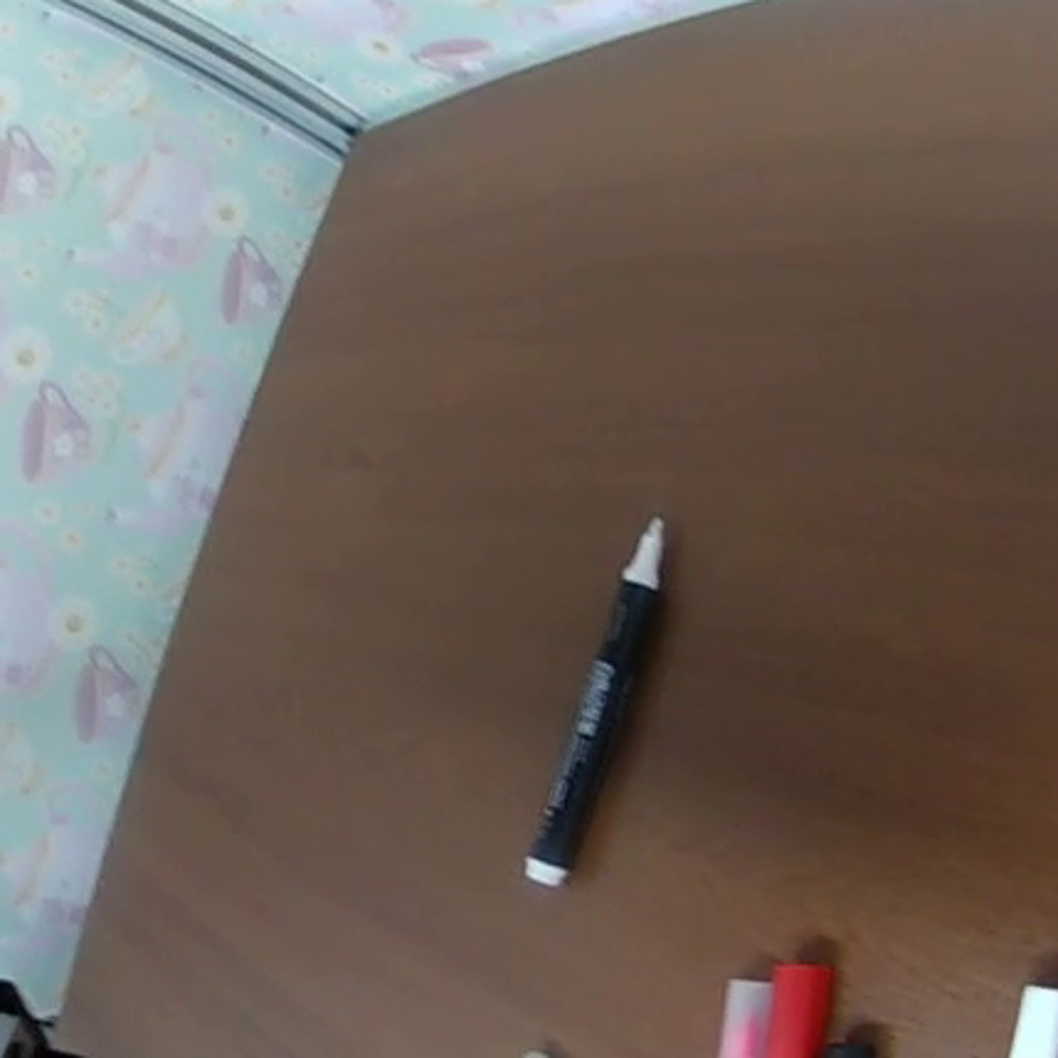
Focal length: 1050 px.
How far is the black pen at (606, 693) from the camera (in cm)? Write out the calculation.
Real span ≈ 13.7 cm
Opposite edges: (542, 884), (663, 527)
Span in pixels = sqrt((663 - 542)^2 + (884 - 527)^2) = 377 px
Distance = focal length * real span / span in pixels = 1050 * 13.7 / 377 = 38.2 cm
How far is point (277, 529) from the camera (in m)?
0.601
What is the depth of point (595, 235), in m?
0.456
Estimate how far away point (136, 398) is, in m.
0.691
